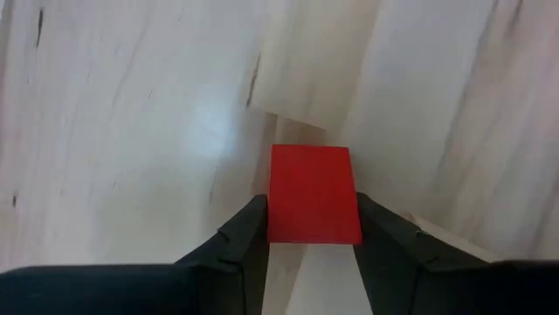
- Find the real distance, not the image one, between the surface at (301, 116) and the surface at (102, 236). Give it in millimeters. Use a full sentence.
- The surface at (102, 236) lies at a distance from the surface at (301, 116) of about 94 mm.
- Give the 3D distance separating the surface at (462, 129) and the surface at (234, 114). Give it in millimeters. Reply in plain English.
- Straight-line distance, the surface at (462, 129) to the surface at (234, 114): 96 mm.
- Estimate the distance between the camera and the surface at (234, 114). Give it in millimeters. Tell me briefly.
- The surface at (234, 114) is at a depth of 112 mm.
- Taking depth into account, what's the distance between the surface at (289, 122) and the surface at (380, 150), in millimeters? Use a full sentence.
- The actual distance between the surface at (289, 122) and the surface at (380, 150) is close to 39 mm.
